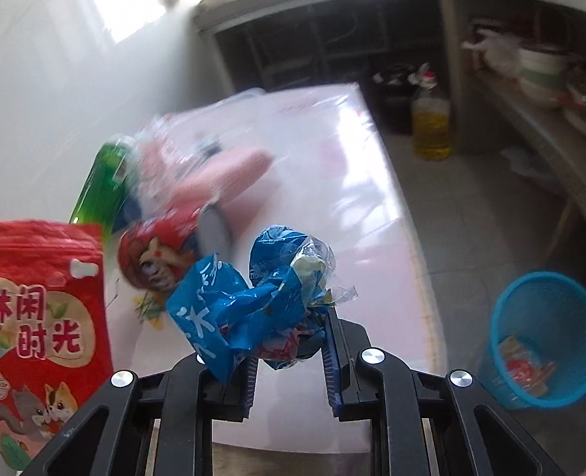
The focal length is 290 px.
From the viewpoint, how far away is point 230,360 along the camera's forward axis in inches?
2.90

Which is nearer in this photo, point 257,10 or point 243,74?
point 257,10

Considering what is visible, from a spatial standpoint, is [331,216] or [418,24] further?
[418,24]

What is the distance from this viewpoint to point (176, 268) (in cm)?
20.9

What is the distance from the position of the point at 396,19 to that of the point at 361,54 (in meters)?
0.27

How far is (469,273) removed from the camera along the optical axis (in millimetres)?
675

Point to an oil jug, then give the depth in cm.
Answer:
(430,120), 93.0 cm

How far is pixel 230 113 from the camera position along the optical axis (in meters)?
0.61

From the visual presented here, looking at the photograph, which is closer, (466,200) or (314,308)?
(314,308)

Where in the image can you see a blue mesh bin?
(543, 335)

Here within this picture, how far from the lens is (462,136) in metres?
0.92

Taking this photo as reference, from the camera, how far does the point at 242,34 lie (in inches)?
48.64

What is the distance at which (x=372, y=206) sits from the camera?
0.877 feet

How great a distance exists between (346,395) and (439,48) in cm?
152.3

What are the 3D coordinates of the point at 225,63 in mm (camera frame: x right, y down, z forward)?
(-305, -787, 1112)

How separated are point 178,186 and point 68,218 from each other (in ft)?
1.48

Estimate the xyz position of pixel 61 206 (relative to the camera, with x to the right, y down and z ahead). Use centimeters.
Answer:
(-49.6, -6.5, 47.2)

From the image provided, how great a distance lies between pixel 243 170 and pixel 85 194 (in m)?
0.21

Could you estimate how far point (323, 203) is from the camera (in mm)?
291

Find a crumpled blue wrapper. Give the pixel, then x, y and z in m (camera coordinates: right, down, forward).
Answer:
(253, 298), at (-0.011, 0.017, 0.081)
